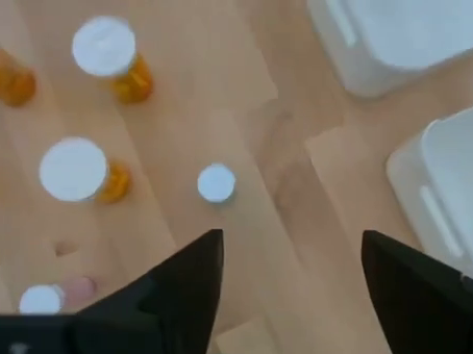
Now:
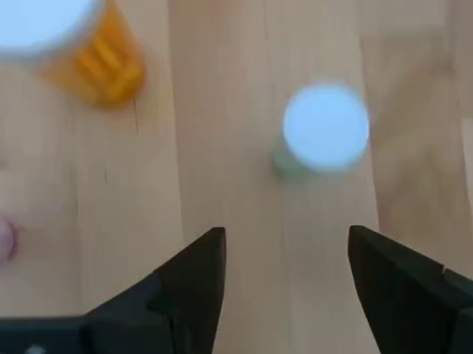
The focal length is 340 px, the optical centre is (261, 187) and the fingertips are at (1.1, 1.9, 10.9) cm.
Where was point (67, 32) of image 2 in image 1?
[103, 179]
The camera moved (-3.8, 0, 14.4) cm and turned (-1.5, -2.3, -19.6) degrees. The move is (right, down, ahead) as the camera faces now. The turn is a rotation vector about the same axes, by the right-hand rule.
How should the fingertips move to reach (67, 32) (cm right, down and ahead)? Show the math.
In image 1: (103, 179)
Lens distortion: small
With the camera's turn undone = (103, 179) rotated by (1.5, 2.3, 19.6) degrees = (132, 121)
Parallax in y = 121 − 32 = 89 px
Pixels from centre = 121 − 187 = -66 px
Depth = (focal length × move down − pixels from centre × move ahead) / parallax = (340 × 0 − (-66) × 14.4) / 89 = (0 − (-950.4)) / 89 = 950.4 / 89 = 10.7 cm
Right of the camera = (x − centre x) × depth / focal length = (67 − 261) × 10.7 / 340 = -6.1 cm
Down from the camera = (y − centre y) × depth / focal length = (32 − 187) × 10.7 / 340 = -4.9 cm
Offset = (right, down, depth) − fingertips = (-6.1, -4.9, 10.7) − (1.1, 1.9, 10.9) = (-7.2, -6.8, -0.2) cm
Between the fingers? no
